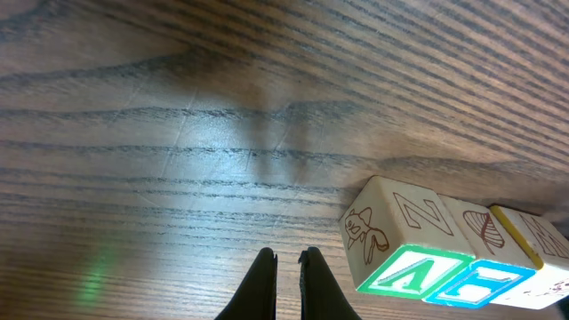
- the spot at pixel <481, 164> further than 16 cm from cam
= no
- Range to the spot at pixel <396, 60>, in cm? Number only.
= 8.0
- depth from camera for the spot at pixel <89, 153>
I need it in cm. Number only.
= 9.3
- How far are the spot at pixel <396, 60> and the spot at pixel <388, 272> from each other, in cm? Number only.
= 6.6
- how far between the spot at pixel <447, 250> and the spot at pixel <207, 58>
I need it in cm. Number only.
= 9.1
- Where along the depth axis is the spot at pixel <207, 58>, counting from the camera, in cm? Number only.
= 7.7
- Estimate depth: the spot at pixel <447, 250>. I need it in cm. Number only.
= 8.9
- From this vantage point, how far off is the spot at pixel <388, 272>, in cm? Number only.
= 9.3
